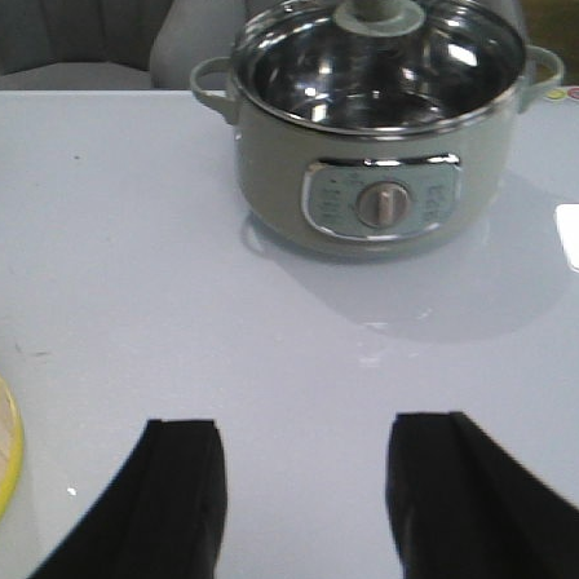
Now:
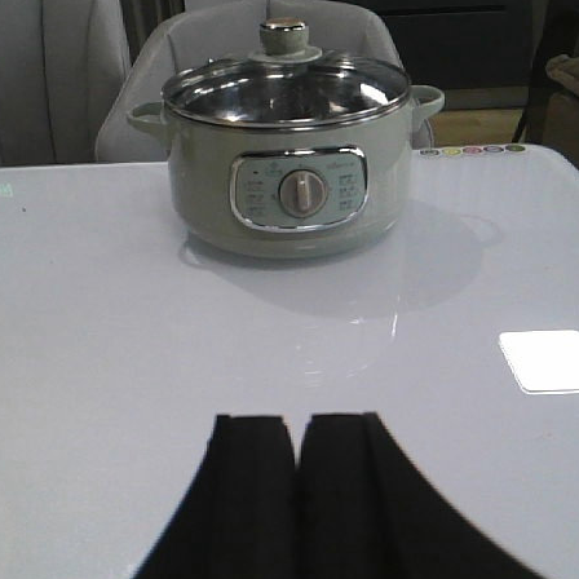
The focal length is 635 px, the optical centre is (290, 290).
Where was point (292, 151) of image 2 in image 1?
[377, 161]
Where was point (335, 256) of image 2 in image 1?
[410, 251]
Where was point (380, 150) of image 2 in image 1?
[478, 152]
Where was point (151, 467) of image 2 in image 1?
hidden
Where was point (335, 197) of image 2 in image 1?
[420, 207]
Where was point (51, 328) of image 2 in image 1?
[110, 331]
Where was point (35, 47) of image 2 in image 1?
out of view
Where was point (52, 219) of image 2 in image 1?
[107, 171]
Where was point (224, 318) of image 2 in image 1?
[288, 333]
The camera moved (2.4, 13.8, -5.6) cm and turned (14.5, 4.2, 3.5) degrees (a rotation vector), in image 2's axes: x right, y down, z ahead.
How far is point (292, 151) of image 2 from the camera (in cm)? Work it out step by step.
Match in image 1: (377, 161)
Lens distortion: small
Corrected for the turn = (377, 161) rotated by (-14.5, -4.2, -3.5) degrees = (326, 320)
Shift in y = 320 - 151 = 169 px
Pixels from centre = 320 - 290 = 30 px
Depth = (focal length × move down - pixels from centre × move ahead) / shift = (635 × 13.8 - 30 × (-5.6)) / 169 = (8763 - (-168)) / 169 = 8931 / 169 = 52.8 cm
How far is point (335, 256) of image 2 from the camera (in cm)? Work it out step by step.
Match in image 1: (410, 251)
Lens distortion: small
Corrected for the turn = (410, 251) rotated by (-14.5, -4.2, -3.5) degrees = (366, 407)
Shift in y = 407 - 256 = 151 px
Pixels from centre = 407 - 290 = 117 px
Depth = (focal length × move down - pixels from centre × move ahead) / shift = (635 × 13.8 - 117 × (-5.6)) / 151 = (8763 - (-655.2)) / 151 = 9418.2 / 151 = 62.4 cm
